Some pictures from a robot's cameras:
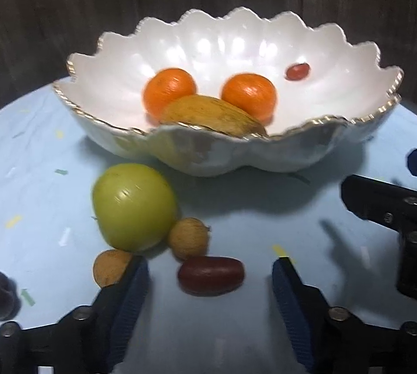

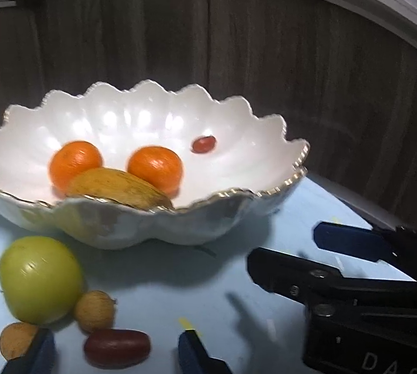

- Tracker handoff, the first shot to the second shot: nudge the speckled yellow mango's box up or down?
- down
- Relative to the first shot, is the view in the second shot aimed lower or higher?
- higher
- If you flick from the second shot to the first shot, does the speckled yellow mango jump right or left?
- right
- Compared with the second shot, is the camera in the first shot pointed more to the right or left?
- left
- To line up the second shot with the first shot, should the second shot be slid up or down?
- up
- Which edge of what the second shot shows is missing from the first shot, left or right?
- right
